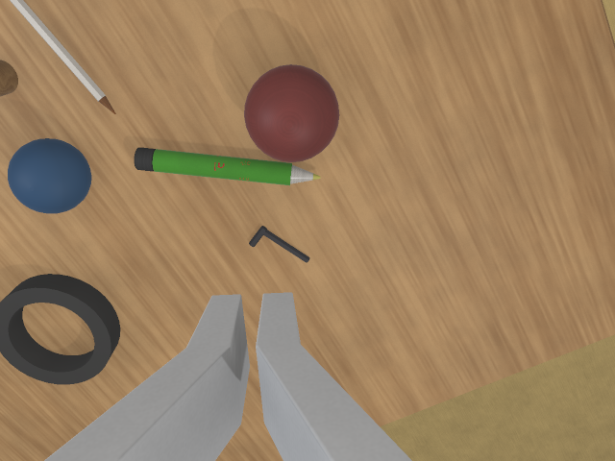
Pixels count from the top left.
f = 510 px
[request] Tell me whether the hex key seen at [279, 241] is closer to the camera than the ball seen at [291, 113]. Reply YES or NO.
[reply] NO
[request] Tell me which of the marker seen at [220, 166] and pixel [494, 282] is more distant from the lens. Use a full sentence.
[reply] Comparing pixel [494, 282] and the marker seen at [220, 166], the more distant object is pixel [494, 282].
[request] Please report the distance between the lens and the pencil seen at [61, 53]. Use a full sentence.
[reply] The estimated depth of the pencil seen at [61, 53] from the camera is 366 millimetres.
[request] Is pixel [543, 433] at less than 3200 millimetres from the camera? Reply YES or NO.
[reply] YES
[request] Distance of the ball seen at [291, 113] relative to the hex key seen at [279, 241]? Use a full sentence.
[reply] As the crow flies, the hex key seen at [279, 241] to the ball seen at [291, 113] is 136 millimetres.
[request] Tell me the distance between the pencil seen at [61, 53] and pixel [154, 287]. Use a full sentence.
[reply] As the crow flies, the pencil seen at [61, 53] to pixel [154, 287] is 205 millimetres.
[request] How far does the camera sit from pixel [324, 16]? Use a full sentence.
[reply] The distance between the camera and pixel [324, 16] comes out to 360 millimetres.
